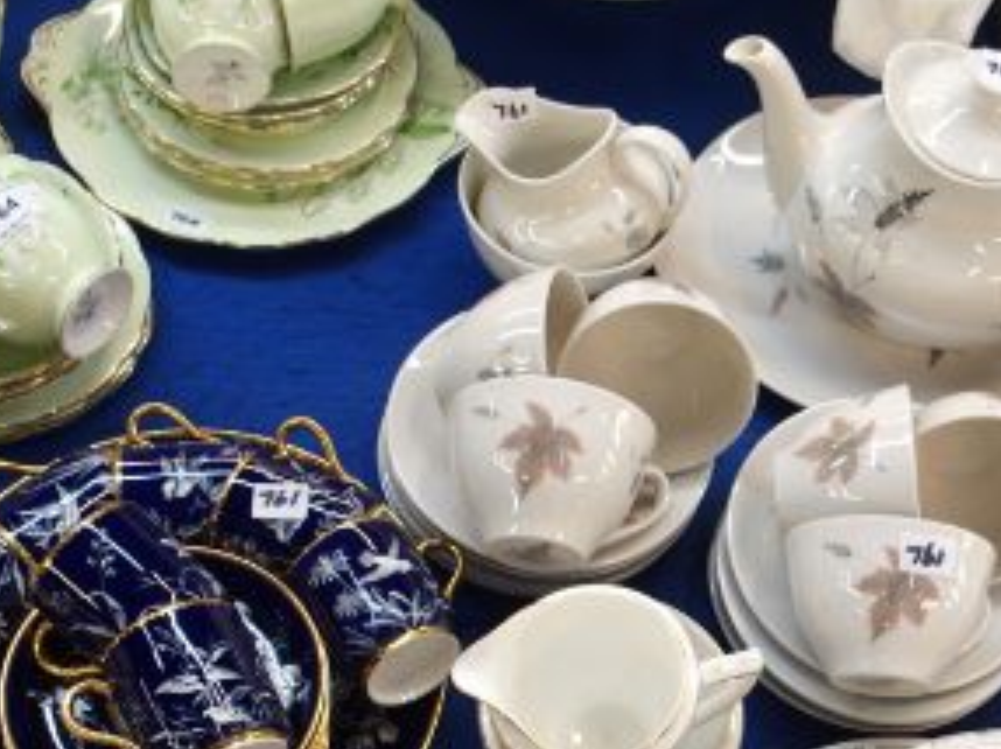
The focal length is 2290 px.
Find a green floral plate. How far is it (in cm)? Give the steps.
Position in the image: (211, 208)
Edges: (47, 113), (435, 169)
Size in the image = √((435 - 47)² + (169 - 113)²) = 392 px
Real size ≈ 20.0 cm
Distance from the camera = focal length · real size / size in the image = 2290 · 20.0 / 392 = 116.8 cm
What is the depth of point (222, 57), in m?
1.093
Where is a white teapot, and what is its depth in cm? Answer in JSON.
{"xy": [950, 194], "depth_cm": 103.1}
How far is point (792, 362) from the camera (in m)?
1.126
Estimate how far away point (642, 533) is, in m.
1.046
